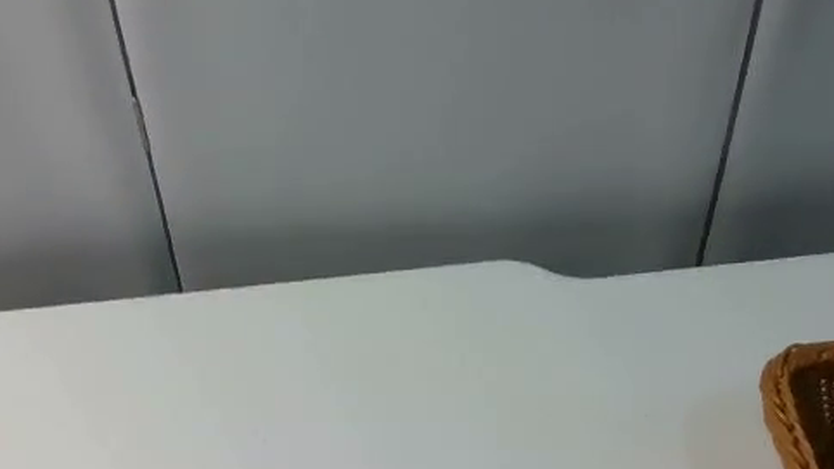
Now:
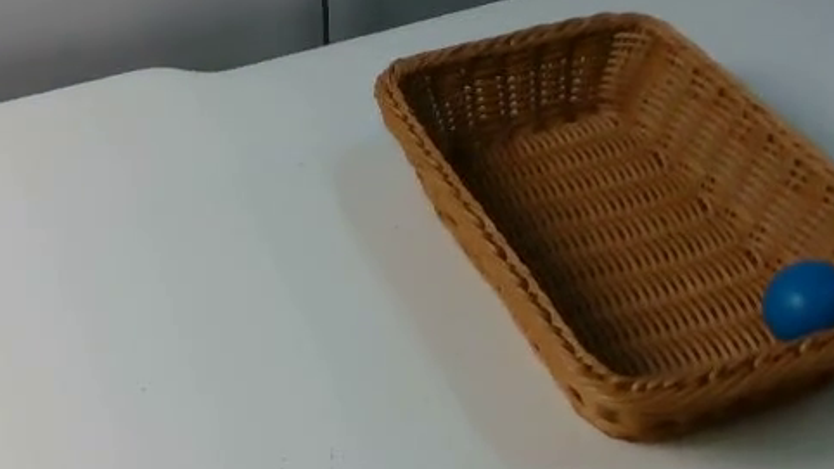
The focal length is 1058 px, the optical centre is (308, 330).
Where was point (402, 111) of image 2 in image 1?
[788, 418]
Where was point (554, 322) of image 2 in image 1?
out of view
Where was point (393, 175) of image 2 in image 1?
[759, 456]
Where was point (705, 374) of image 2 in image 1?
out of view
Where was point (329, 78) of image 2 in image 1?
[701, 309]
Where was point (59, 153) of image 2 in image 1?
[406, 346]
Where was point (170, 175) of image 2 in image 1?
[513, 399]
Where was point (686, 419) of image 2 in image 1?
out of view
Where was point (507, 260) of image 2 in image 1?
out of view
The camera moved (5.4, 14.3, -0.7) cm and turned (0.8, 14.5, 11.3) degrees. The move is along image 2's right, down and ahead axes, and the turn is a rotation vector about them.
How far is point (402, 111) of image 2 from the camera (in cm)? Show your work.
In image 1: (788, 418)
Lens distortion: small
Without the rotation = (788, 418) rotated by (-0.8, -14.5, -11.3) degrees = (503, 362)
Shift in y = 362 - 111 = 251 px
Pixels from centre = 362 - 330 = 32 px
Depth = (focal length * move down - pixels from centre * move ahead) / shift = (1058 * 14.3 - 32 * (-0.7)) / 251 = (15129.4 - (-22.4)) / 251 = 15151.8 / 251 = 60.4 cm
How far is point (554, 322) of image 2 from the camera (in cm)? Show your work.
In image 1: out of view, so can't triangulate
Estimated depth ~ 49.4 cm
